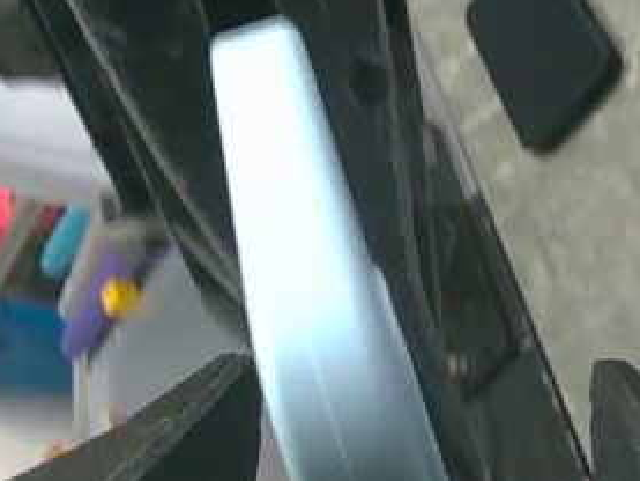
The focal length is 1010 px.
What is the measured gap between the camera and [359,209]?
18.6cm

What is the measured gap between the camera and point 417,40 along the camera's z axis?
2.336 feet

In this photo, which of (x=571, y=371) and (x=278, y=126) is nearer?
(x=278, y=126)

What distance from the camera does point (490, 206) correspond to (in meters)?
0.589

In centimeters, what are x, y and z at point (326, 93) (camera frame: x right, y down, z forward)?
(0.2, -2.7, 18.4)

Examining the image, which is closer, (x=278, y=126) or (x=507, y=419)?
(x=278, y=126)

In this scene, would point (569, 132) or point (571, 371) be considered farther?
point (569, 132)

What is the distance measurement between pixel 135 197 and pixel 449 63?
1.547 feet

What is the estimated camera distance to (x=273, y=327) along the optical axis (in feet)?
0.362

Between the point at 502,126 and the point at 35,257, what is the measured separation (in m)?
0.968

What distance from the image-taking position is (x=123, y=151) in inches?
8.59

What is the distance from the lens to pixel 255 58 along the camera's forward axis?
0.135 metres

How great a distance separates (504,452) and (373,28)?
0.374m

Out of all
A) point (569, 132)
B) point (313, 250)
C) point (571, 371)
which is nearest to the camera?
point (313, 250)

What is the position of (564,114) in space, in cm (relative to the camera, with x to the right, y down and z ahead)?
(13.6, -7.0, 54.1)

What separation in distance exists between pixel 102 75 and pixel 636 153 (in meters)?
0.362

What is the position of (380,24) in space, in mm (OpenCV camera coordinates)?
(11, -39, 183)

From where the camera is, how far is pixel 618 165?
506 millimetres

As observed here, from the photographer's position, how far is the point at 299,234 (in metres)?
0.117

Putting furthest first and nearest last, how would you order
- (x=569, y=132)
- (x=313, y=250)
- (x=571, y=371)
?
(x=569, y=132) > (x=571, y=371) > (x=313, y=250)

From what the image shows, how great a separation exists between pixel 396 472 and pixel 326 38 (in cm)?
9.7

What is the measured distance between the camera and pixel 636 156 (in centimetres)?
49.6

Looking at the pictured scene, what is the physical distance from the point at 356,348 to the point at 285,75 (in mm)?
43
